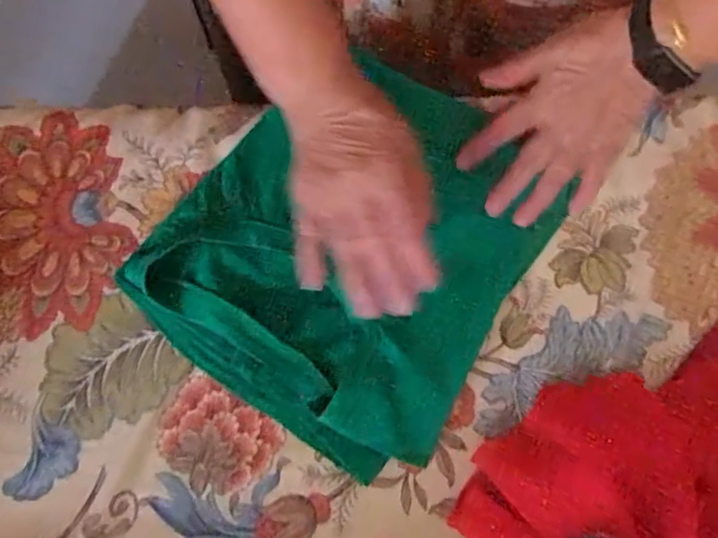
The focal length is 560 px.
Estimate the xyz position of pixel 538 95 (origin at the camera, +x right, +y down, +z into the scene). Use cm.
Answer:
(13.8, -13.3, 42.7)

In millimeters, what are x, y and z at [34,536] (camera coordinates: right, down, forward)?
(-231, 189, 410)

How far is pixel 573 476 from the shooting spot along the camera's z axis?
39.7 cm

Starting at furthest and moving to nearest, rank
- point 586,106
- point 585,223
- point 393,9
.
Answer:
point 393,9 → point 585,223 → point 586,106

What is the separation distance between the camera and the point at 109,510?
0.413m

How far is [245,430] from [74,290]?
0.174 meters

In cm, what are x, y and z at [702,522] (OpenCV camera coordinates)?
(22.7, 16.7, 37.8)

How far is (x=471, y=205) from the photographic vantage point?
1.457ft

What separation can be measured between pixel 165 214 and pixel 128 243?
3.7 centimetres

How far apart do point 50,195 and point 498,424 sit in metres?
0.395

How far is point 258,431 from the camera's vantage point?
428mm

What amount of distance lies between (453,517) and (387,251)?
0.201 meters

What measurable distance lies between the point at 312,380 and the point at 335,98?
7.90 inches

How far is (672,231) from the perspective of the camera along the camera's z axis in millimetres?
443

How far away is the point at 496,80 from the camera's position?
1.464 feet

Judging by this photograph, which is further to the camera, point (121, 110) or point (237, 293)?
point (121, 110)

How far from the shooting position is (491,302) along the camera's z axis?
431 mm

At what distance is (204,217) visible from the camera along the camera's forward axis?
16.85 inches

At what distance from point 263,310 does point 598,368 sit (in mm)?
255

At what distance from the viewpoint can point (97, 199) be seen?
0.456 m

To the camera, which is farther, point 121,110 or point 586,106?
point 121,110

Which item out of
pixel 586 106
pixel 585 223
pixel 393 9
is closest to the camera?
pixel 586 106

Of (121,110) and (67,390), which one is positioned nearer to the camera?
(67,390)
